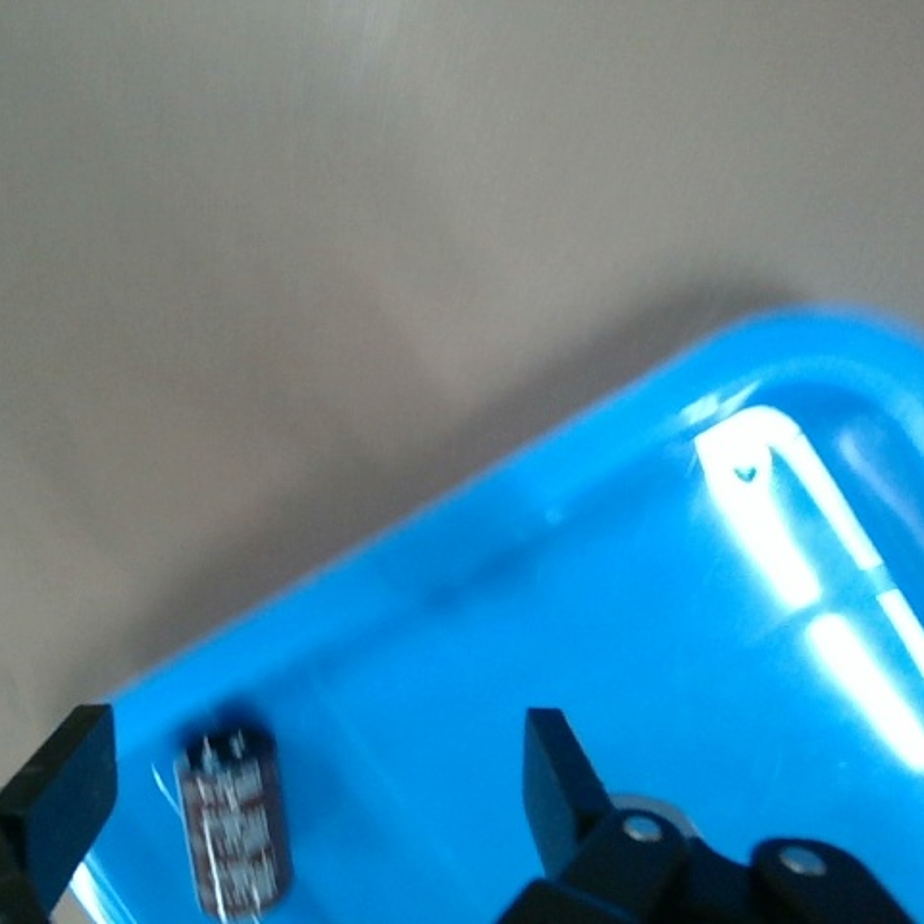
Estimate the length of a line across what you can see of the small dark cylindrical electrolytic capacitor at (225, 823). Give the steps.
Physical size ≈ 2.8 cm
Endpoints: (185, 829), (284, 815)
Apparent size = √((284 − 185)² + (829 − 815)²) = 100 px
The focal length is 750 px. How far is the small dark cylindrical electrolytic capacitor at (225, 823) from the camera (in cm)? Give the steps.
Depth = focal length × physical size ÷ apparent size = 750 × 2.8 ÷ 100 = 21.0 cm
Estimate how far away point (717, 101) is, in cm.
17.7
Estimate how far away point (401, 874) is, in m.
0.229
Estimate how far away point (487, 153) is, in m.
0.189
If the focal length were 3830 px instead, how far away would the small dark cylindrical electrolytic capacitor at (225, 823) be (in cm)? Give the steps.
Depth = focal length × physical size ÷ apparent size = 3830 × 2.8 ÷ 100 = 107.2 cm
